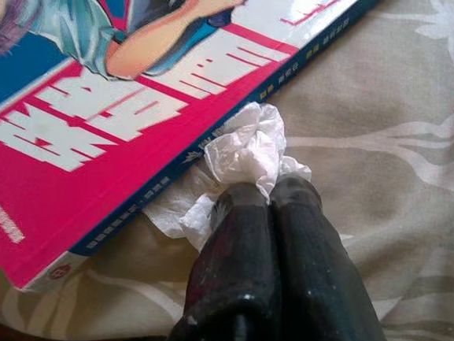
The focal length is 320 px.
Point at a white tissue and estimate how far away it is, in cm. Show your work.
Position in the image: (245, 153)
Opposite edges: (152, 222), (284, 138)
Apparent span = √((284 - 152)² + (222 - 138)²) = 156 px
Actual span ≈ 5.3 cm
Distance = focal length × actual span / apparent span = 320 × 5.3 / 156 = 10.9 cm
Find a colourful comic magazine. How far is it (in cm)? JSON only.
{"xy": [116, 90], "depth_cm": 10.1}
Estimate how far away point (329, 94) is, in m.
0.110
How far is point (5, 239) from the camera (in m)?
0.091
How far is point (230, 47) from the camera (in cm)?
10.5
